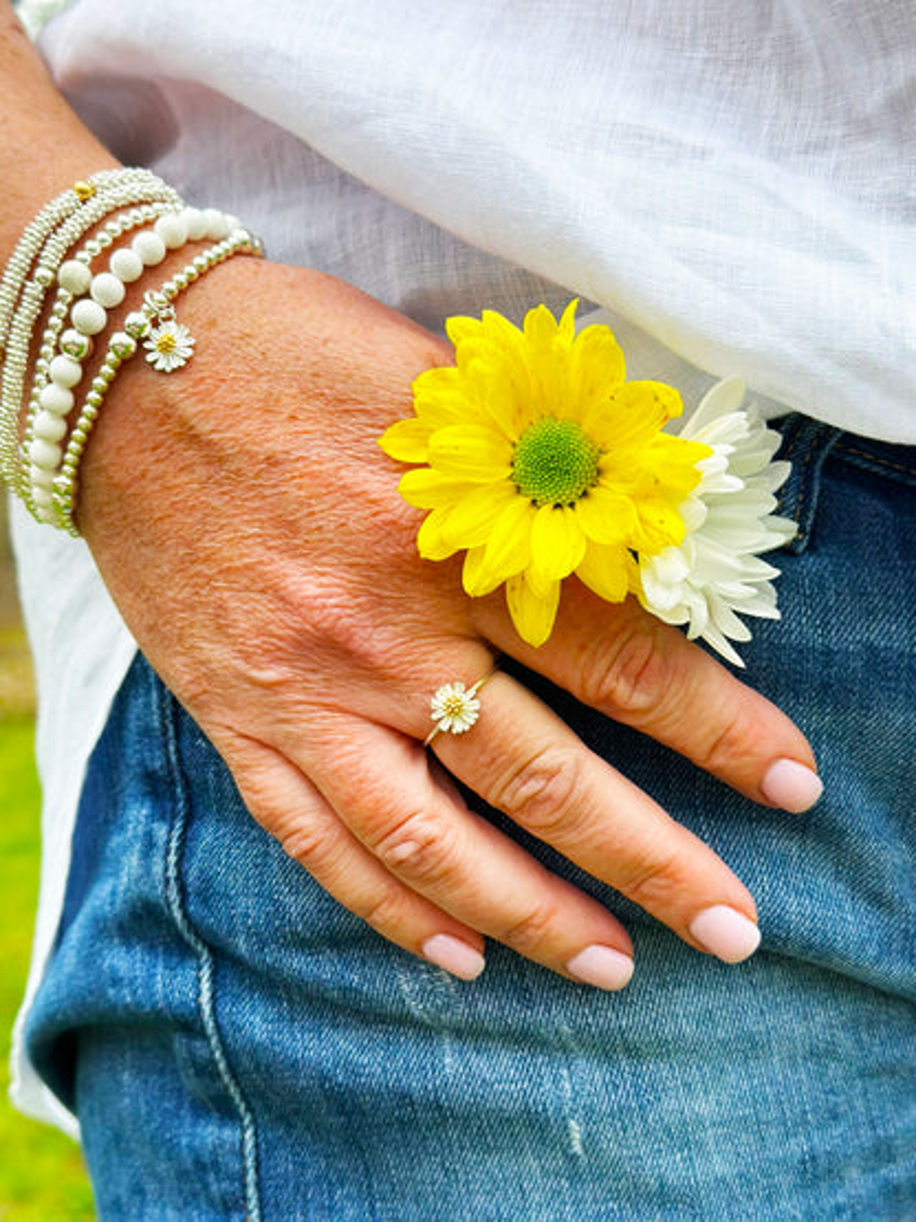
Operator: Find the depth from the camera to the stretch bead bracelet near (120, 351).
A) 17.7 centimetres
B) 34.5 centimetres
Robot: B)
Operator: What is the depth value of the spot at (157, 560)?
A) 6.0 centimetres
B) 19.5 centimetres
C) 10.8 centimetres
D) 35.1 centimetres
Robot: D)
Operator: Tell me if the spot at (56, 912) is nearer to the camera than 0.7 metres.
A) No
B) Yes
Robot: B)
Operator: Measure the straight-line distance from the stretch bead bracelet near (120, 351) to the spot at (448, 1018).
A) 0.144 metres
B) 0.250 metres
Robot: A)
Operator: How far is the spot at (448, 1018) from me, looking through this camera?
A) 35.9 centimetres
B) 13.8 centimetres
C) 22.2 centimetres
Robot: A)
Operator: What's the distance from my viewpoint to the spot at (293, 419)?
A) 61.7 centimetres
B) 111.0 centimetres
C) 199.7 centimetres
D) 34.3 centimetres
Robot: D)
